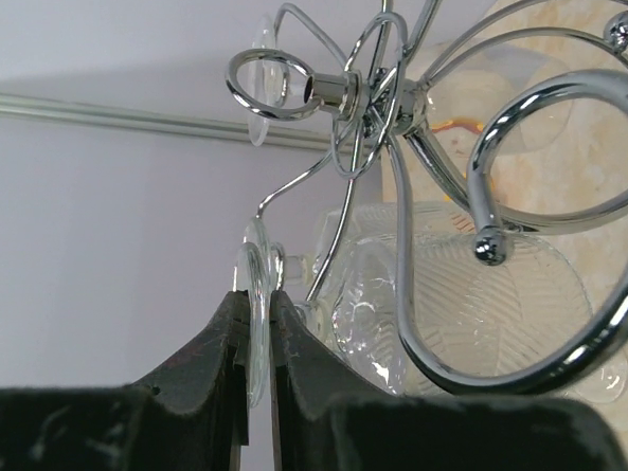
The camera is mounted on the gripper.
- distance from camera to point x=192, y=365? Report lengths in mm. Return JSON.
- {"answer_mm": 84}
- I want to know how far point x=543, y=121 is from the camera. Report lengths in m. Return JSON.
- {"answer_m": 0.526}
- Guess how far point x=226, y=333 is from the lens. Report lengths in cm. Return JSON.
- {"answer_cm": 10.2}
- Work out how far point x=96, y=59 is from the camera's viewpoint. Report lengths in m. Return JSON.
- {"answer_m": 0.708}
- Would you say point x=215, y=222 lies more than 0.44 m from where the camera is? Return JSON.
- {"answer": true}
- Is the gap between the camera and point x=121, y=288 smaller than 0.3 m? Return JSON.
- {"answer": false}
